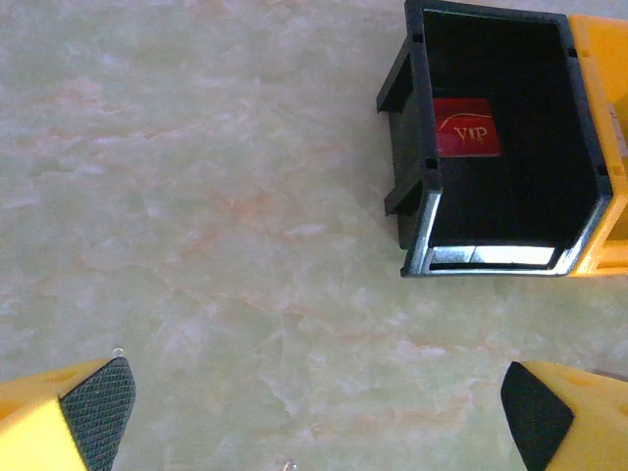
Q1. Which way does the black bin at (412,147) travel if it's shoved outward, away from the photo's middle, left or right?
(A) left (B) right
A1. B

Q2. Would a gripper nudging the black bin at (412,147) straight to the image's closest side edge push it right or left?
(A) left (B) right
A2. B

